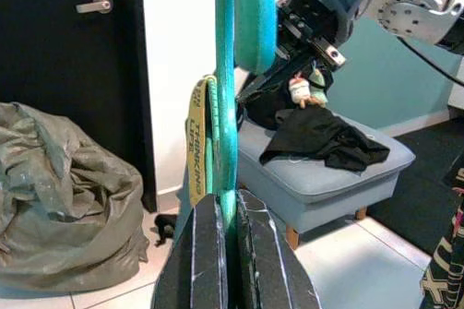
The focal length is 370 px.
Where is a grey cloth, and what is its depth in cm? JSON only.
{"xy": [53, 219], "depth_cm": 99.8}
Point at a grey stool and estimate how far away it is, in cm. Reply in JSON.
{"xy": [309, 194], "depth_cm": 114.8}
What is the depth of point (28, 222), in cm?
100.4
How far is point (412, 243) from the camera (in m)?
1.36
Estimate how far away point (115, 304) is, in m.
1.08
